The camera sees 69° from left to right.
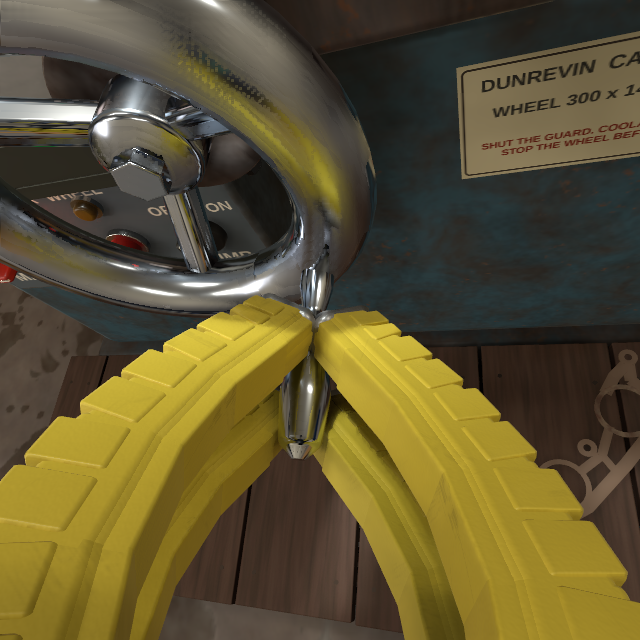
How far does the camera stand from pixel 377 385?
0.107 m

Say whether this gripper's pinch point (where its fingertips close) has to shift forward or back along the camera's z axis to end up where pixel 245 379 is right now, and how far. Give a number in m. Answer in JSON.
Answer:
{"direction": "back", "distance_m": 0.044}

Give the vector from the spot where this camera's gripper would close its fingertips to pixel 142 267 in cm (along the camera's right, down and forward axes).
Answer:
(-6.6, -3.6, 3.8)

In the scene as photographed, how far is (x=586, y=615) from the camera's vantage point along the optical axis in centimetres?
6.3

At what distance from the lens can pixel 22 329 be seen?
3.624 ft

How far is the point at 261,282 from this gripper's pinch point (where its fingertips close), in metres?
0.041

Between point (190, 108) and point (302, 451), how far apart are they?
0.318 feet

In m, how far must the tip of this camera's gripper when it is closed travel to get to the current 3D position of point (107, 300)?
0.093

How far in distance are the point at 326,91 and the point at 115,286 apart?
121mm

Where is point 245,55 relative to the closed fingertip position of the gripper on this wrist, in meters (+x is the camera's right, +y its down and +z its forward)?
(-0.010, -0.065, -0.059)

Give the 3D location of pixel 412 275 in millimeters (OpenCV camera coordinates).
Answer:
(112, -54, 563)

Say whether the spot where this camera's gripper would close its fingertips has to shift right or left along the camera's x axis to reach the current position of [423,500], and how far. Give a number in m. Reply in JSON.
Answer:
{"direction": "right", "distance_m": 0.025}

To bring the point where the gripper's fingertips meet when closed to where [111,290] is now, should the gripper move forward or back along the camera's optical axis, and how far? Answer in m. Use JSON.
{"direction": "forward", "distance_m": 0.036}

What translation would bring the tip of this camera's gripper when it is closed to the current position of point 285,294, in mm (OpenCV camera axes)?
(-8, -24, 21)

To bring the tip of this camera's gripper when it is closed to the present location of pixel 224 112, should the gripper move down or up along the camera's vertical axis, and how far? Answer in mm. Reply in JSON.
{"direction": "up", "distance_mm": 57}

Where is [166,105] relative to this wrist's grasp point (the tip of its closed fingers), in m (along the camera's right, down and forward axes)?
(-0.041, -0.078, -0.011)

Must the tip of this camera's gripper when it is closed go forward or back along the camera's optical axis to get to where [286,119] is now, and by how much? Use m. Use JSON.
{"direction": "back", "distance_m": 0.049}

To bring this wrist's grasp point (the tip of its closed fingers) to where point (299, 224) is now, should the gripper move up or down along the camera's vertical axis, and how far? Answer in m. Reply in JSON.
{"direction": "up", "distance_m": 0.043}

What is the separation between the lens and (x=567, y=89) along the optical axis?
0.318 metres

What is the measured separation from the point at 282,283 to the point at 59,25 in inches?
3.81
